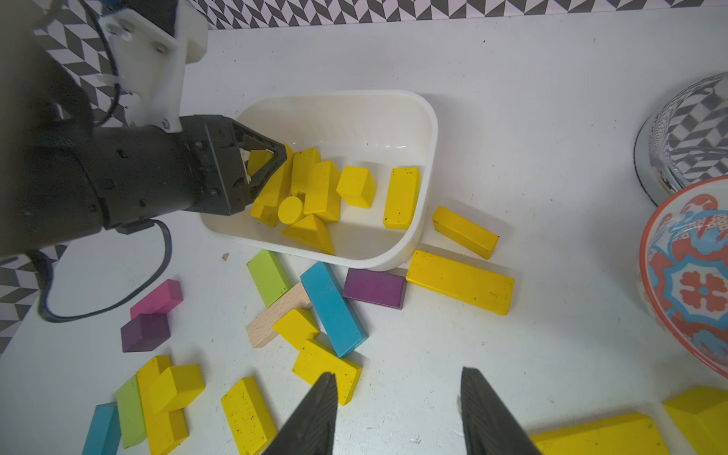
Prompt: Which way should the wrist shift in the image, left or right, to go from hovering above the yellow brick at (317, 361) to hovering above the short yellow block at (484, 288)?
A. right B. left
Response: A

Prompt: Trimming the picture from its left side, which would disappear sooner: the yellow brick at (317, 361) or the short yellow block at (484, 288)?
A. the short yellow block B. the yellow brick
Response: B

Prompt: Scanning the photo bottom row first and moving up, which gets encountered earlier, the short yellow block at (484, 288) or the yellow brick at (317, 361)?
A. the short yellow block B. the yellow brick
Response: B

